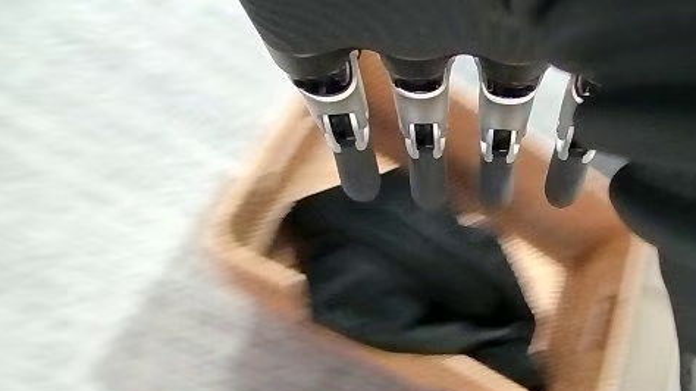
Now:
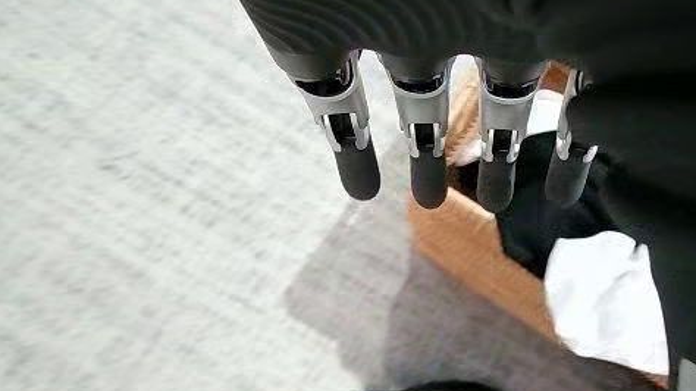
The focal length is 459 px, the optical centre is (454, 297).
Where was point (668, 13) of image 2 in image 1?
on the gripper
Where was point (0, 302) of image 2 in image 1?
out of view
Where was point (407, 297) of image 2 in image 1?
[254, 355]
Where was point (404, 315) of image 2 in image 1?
[251, 374]
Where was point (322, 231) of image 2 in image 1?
[143, 291]
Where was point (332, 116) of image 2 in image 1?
on the gripper
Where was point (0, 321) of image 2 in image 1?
out of view
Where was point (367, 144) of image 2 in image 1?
on the gripper
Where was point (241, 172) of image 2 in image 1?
[39, 228]
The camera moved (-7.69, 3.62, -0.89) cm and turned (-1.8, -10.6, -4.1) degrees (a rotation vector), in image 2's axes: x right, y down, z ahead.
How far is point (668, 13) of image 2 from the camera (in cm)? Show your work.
Match in image 1: it moves with the camera, so can't triangulate
Depth: about 4.8 cm
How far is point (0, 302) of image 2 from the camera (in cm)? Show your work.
Match in image 1: out of view, so can't triangulate
Depth: about 51.3 cm
